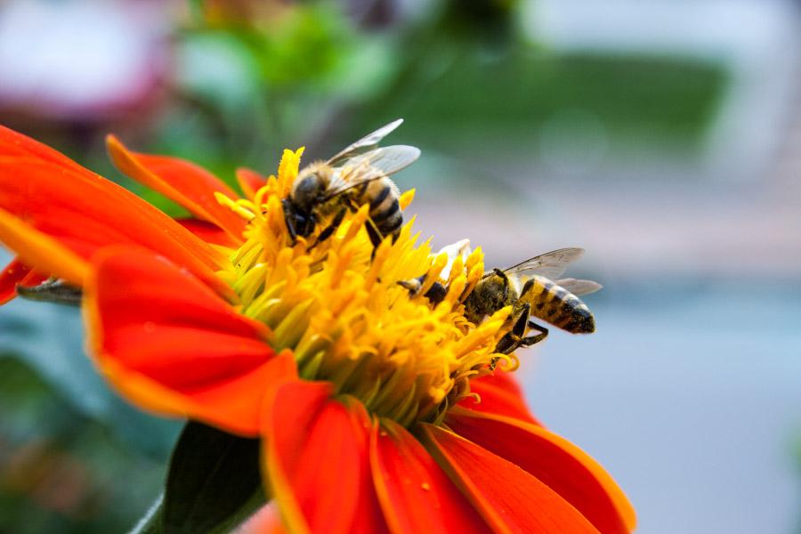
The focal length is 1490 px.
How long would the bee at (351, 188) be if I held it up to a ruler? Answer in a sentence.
The span of the bee at (351, 188) along its longest direction is 0.013 m.
